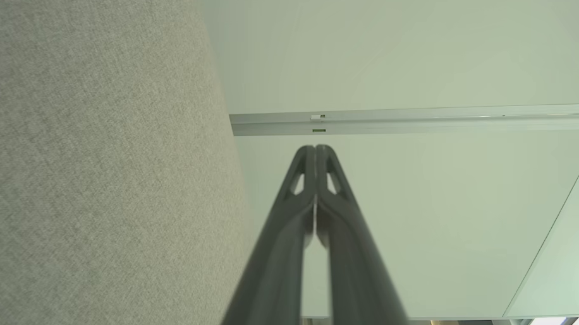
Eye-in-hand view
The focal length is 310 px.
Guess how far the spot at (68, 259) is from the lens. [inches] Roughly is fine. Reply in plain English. In this image, the depth of the spot at (68, 259) is roughly 7 inches.
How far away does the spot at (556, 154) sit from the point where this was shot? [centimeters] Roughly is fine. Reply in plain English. The camera sees the spot at (556, 154) at a depth of 78 centimeters.
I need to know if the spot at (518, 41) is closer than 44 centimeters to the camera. no
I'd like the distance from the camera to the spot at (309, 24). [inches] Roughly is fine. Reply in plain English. Along the camera's viewing axis, the spot at (309, 24) is 26 inches out.
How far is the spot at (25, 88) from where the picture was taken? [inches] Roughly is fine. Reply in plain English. The spot at (25, 88) is at a depth of 6 inches.
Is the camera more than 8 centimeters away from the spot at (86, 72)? yes
